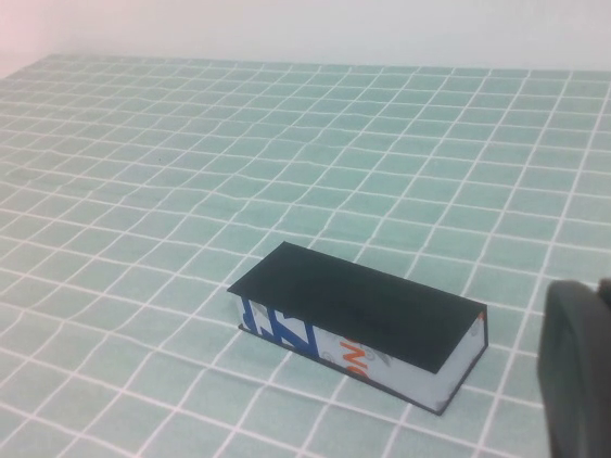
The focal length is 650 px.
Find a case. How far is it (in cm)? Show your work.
Pixel: (358, 321)
Endpoints: (252, 268), (475, 366)
Span in the image = √((475 − 252)² + (366 − 268)²) = 244 px
True span ≈ 17.3 cm
Depth = focal length × true span / span in the image = 650 × 17.3 / 244 = 46.1 cm
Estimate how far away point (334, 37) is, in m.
0.910
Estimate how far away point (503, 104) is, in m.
0.748
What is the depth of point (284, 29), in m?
0.937
